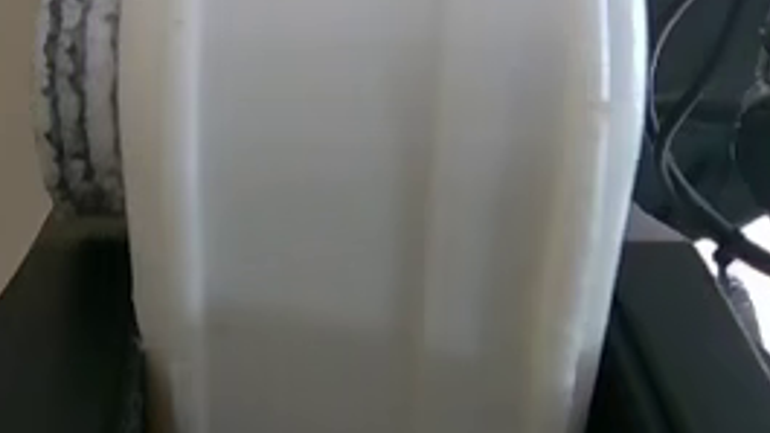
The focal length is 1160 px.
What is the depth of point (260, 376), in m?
0.061
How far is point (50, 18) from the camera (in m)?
0.074
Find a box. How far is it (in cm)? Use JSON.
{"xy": [385, 143], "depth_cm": 5.7}
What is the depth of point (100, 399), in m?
0.061
